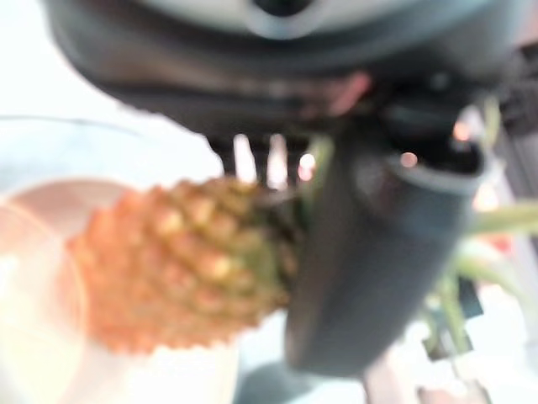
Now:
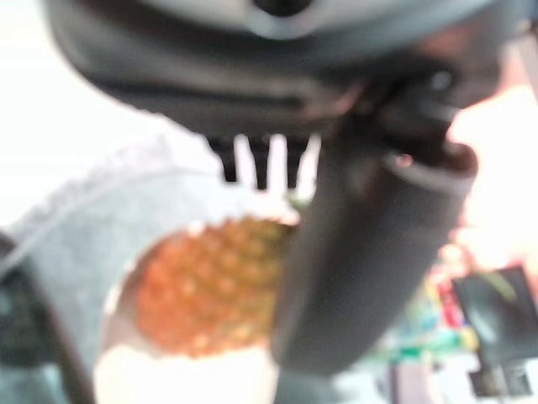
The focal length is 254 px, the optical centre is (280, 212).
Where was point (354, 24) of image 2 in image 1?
on the gripper
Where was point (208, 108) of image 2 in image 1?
on the gripper
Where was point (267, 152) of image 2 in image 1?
on the gripper
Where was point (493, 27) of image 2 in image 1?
on the gripper
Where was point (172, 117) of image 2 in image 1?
on the gripper
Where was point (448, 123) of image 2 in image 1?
on the gripper
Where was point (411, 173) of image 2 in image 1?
on the gripper
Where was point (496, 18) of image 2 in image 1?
on the gripper
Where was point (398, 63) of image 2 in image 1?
on the gripper
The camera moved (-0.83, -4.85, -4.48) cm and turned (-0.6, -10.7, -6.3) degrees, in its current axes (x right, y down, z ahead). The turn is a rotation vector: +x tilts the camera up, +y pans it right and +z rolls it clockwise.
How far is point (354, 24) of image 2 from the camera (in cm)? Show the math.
Same point in image 1: it moves with the camera, so can't triangulate
Depth ≈ 3.6 cm
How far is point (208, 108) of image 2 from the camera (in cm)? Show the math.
Same point in image 1: it moves with the camera, so can't triangulate
Depth ≈ 5.2 cm
